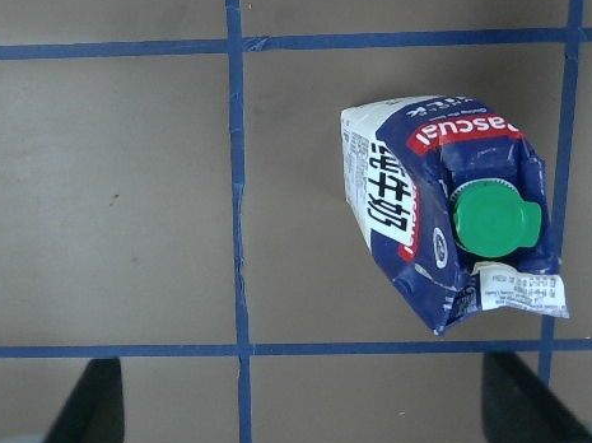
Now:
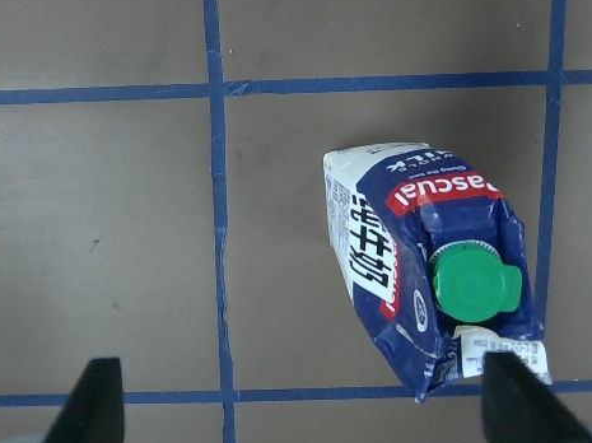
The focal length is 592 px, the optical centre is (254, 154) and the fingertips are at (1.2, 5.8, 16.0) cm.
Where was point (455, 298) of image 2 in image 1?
[475, 234]
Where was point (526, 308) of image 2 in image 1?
[545, 244]
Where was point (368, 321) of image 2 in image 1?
[386, 264]
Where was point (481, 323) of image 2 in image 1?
[501, 259]
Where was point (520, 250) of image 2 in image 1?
[540, 187]
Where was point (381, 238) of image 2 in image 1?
[400, 183]
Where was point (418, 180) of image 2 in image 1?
[439, 121]
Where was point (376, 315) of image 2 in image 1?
[394, 258]
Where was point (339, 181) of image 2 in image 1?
[357, 133]
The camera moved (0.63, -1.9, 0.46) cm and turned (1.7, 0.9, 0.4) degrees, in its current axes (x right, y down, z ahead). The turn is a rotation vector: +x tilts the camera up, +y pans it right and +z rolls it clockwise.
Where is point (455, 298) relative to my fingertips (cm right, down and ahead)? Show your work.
Match in image 1: (475, 234)
Lens distortion: small
Without the rotation = (475, 234) rotated by (-1.7, -0.9, -0.4) degrees = (466, 250)
Shift in y = 250 − 298 = -48 px
Pixels from centre = 250 − 154 = 96 px
Depth = (focal length × move down − pixels from centre × move ahead) / shift = (592 × (-1.9) − 96 × 0.46) / (-48) = (-1124.8 − 44.16) / (-48) = -1168.96 / (-48) = 24.4 cm
Right of the camera = (x − centre x) × depth / focal length = (455 − 254) × 24.4 / 592 = 8.3 cm
Down from the camera = (y − centre y) × depth / focal length = (298 − 154) × 24.4 / 592 = 5.9 cm
From the fingertips = (right, down, depth) − fingertips = (8.3, 5.9, 24.4) − (1.2, 5.8, 16.0) = (7.1, 0.1, 8.4) cm
Would closing now pinch that exact spot? no
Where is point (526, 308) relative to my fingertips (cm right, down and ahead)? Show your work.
Match in image 1: (545, 244)
Lens distortion: small
Without the rotation = (545, 244) rotated by (-1.7, -0.9, -0.4) degrees = (536, 259)
Shift in y = 259 − 308 = -49 px
Pixels from centre = 259 − 154 = 105 px
Depth = (focal length × move down − pixels from centre × move ahead) / shift = (592 × (-1.9) − 105 × 0.46) / (-49) = (-1124.8 − 48.3) / (-49) = -1173.1 / (-49) = 23.9 cm
Right of the camera = (x − centre x) × depth / focal length = (526 − 254) × 23.9 / 592 = 11.0 cm
Down from the camera = (y − centre y) × depth / focal length = (308 − 154) × 23.9 / 592 = 6.2 cm
From the fingertips = (right, down, depth) − fingertips = (11.0, 6.2, 23.9) − (1.2, 5.8, 16.0) = (9.8, 0.4, 7.9) cm
Would closing now pinch that exact spot? no
